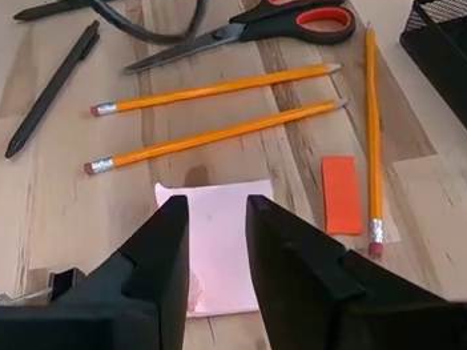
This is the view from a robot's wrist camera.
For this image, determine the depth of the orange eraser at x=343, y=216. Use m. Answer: around 0.252 m
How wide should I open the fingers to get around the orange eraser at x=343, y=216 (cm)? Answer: around 2.0 cm
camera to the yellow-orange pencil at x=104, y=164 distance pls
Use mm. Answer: around 294 mm
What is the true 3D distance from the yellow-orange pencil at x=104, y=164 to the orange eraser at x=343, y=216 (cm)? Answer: around 15.6 cm
